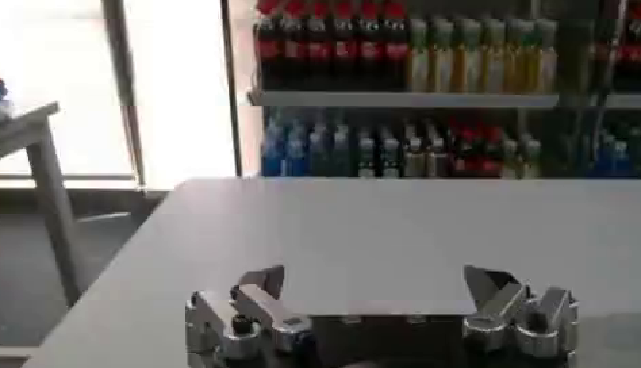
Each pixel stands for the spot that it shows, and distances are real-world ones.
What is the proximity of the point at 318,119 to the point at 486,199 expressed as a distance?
3.324 ft

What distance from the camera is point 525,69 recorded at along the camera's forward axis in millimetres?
1222

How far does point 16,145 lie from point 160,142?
118.6 cm

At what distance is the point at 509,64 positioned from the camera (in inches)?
47.86

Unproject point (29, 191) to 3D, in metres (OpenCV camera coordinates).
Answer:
(-1.417, 0.034, 2.260)

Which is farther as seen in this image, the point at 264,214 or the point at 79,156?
the point at 79,156

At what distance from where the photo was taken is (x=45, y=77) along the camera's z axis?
2.007 metres

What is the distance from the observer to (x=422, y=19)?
1.276 m

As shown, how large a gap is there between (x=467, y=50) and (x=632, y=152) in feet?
1.983

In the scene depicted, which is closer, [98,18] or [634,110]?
[634,110]

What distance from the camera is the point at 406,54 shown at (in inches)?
48.27

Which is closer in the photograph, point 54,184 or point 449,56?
point 54,184

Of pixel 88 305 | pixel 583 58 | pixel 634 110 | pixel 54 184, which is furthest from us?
pixel 634 110

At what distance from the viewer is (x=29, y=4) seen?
6.178 ft

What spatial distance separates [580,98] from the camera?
114.5 cm

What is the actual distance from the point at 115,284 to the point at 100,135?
192.6cm

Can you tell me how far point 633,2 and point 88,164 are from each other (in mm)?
2283

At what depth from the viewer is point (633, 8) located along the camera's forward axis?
1235 millimetres

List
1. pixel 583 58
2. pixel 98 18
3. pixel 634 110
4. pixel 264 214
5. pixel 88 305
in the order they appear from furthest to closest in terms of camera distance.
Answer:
1. pixel 98 18
2. pixel 634 110
3. pixel 583 58
4. pixel 264 214
5. pixel 88 305

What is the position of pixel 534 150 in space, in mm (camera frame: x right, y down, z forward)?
(642, -99, 1292)

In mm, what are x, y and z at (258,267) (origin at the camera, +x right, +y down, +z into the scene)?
(-53, 73, 399)

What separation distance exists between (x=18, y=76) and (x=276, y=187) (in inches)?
78.82

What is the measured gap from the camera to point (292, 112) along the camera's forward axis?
1.522m
